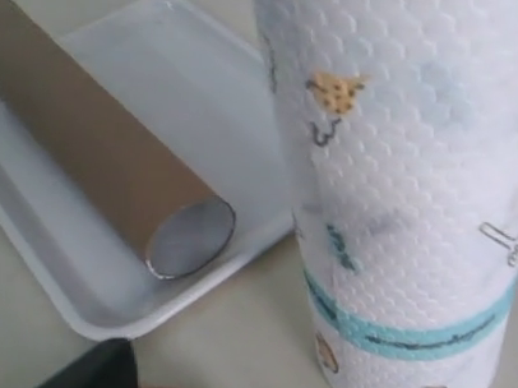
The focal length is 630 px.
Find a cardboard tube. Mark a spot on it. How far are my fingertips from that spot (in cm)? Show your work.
Where the fingertips would meet: pixel (347, 383), depth ≈ 12.0 cm
Cardboard tube: pixel (177, 223), depth ≈ 30.9 cm
Ahead = object depth - fingertip depth = 30.9 - 12.0 = 18.9 cm
Right of the fingertips ≈ -8.4 cm
Down from the fingertips ≈ -2.8 cm
Straight-line distance = √(ahead² + right² + down²) = √(18.9² + (-8.4)² + (-2.8)²) = 20.9 cm
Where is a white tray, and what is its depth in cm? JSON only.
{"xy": [177, 69], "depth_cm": 45.2}
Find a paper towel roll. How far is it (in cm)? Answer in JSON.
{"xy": [416, 50], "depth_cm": 13.3}
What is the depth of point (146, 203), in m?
0.307
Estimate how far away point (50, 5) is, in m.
0.528
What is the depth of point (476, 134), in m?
0.151
